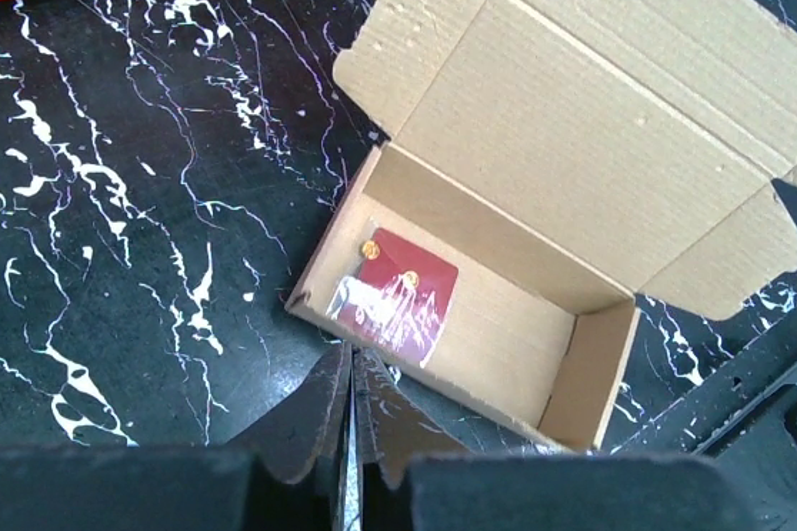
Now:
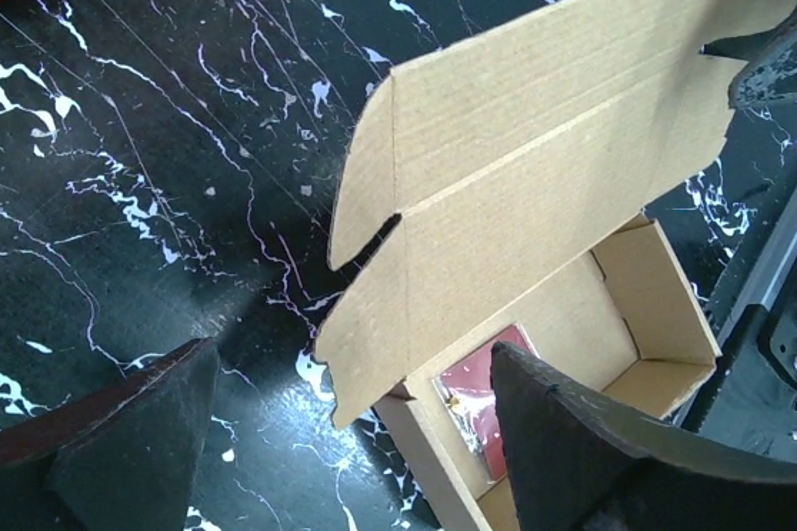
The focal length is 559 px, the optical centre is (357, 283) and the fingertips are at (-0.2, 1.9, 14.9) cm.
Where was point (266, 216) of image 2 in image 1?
[336, 142]
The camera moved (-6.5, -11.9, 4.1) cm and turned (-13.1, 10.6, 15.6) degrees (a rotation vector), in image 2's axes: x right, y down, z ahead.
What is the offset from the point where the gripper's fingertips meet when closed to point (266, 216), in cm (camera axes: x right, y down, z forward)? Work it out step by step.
Same point in image 1: (336, 142)
Lens distortion: small
Corrected for the turn = (336, 142) rotated by (13.1, -10.6, -15.6) degrees = (163, 17)
Shift in y = 17 − 216 = -199 px
Pixels from centre = 17 − 283 = -266 px
Depth = (focal length × move down − pixels from centre × move ahead) / shift = (559 × (-11.9) − (-266) × 4.1) / (-199) = (-6652.1 − (-1090.6)) / (-199) = -5561.5 / (-199) = 27.9 cm
Right of the camera = (x − centre x) × depth / focal length = (266 − 357) × 27.9 / 559 = -4.5 cm
Down from the camera = (y − centre y) × depth / focal length = (216 − 283) × 27.9 / 559 = -3.3 cm
From the fingertips = (right, down, depth) − fingertips = (-4.5, -3.3, 27.9) − (-0.2, 1.9, 14.9) = (-4.3, -5.2, 13.0) cm
Between the fingers? no
